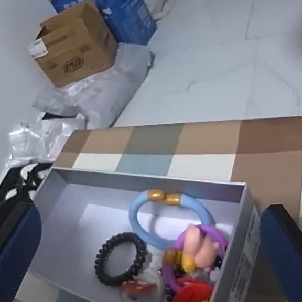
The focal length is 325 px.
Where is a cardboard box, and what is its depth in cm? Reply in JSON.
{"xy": [75, 52], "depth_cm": 111.3}
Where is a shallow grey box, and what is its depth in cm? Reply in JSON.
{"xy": [241, 259], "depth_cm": 17.9}
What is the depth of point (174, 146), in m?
0.328
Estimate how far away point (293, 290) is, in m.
0.072
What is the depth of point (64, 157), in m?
0.392
